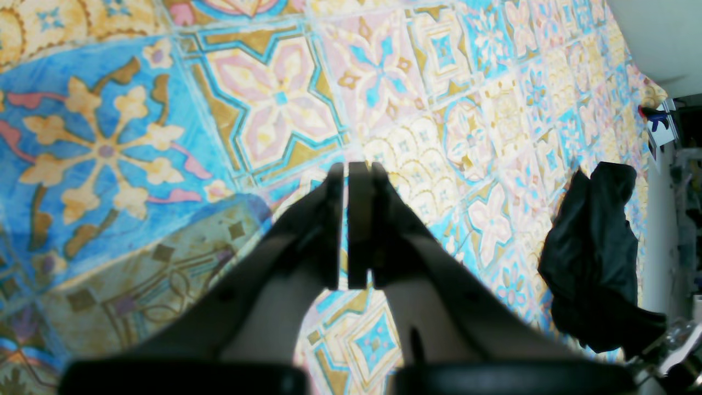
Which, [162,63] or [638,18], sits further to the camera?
[638,18]

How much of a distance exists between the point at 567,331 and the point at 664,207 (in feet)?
2.632

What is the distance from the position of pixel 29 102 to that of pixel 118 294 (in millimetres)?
85

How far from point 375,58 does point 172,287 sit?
20.0cm

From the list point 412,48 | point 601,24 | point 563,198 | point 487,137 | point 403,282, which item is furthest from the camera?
point 601,24

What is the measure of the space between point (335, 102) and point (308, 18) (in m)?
0.055

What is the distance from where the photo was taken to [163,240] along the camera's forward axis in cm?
13.9

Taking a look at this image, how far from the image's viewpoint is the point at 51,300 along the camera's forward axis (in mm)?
116

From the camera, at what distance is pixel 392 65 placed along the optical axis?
23.6 centimetres

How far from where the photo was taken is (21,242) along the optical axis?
112 millimetres

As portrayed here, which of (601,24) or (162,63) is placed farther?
(601,24)

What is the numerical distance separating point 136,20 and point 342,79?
0.116m

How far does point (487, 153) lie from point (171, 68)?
11.09 inches

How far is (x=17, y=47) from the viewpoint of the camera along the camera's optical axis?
4.51 inches

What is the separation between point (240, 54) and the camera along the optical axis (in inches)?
6.56

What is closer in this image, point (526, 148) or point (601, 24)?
point (526, 148)

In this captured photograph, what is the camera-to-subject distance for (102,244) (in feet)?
0.414

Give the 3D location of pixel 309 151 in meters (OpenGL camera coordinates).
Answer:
(-0.030, 0.031, -0.189)

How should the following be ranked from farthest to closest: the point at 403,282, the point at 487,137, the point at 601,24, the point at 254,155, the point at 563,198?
the point at 601,24 > the point at 563,198 > the point at 487,137 > the point at 254,155 > the point at 403,282

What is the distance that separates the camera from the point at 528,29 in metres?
0.384

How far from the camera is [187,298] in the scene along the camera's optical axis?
14.3 cm

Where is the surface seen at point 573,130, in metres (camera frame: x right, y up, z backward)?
(0.341, 0.110, -0.464)

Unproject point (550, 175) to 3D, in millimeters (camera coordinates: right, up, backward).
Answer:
(263, 34, -402)
